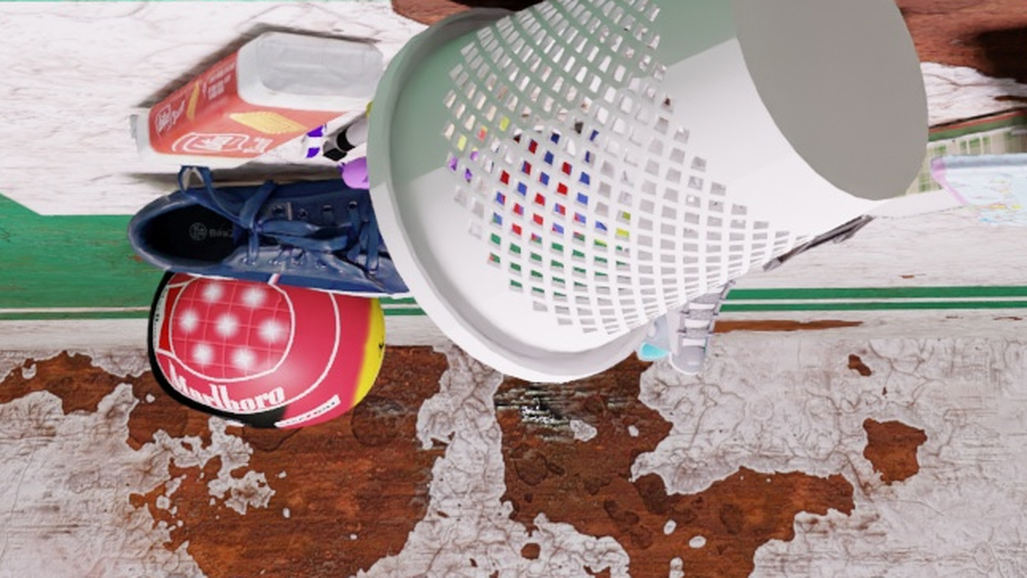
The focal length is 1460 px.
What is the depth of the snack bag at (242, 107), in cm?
88.7
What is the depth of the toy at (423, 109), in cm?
88.9
